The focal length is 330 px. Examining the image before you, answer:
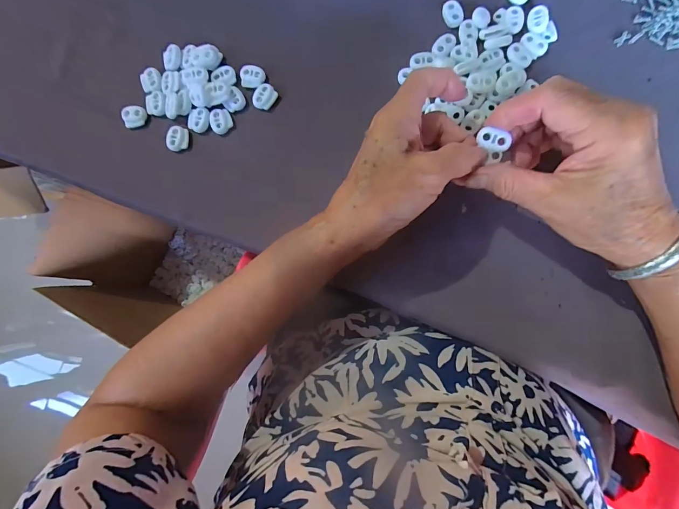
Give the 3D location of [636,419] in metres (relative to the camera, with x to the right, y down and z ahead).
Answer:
(0.232, 0.129, 0.251)

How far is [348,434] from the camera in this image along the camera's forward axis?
0.20 m

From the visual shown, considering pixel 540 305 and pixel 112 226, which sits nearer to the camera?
pixel 540 305

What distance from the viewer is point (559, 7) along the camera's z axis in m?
0.27

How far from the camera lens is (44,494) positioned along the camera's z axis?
170 millimetres

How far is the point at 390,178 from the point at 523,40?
200 mm

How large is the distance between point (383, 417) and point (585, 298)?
17.8 centimetres

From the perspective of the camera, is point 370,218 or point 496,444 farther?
point 496,444

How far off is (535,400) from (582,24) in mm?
310

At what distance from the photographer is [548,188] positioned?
20.0cm

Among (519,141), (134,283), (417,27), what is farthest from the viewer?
(134,283)

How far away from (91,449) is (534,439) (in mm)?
292

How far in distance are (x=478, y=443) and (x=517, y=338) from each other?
0.10 meters

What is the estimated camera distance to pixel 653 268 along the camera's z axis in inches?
7.55

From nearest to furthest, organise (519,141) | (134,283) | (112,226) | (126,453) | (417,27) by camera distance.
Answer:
1. (126,453)
2. (519,141)
3. (417,27)
4. (112,226)
5. (134,283)

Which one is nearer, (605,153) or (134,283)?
(605,153)

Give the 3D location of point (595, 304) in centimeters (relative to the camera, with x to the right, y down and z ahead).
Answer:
(19.4, 3.8, 24.4)

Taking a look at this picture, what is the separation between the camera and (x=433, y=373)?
25.0 centimetres

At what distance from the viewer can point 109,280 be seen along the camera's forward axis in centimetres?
72.3

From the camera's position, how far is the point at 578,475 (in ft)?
0.79

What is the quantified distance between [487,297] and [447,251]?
4.9 cm

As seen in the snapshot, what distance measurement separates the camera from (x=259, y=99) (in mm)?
290

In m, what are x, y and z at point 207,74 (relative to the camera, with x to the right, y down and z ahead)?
(-0.117, -0.159, 0.291)
